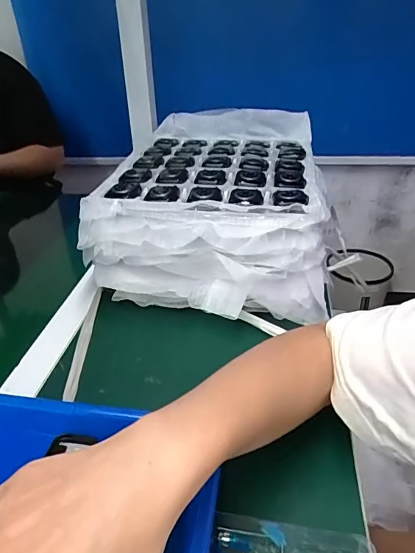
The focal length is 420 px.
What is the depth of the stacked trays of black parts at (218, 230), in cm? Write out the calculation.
Edge pixels: (79, 216), (330, 216)
Real size ≈ 34.6 cm
Apparent size = 330 - 79 = 251 px
Distance from the camera = focal length × real size / apparent size = 420 × 34.6 / 251 = 57.9 cm
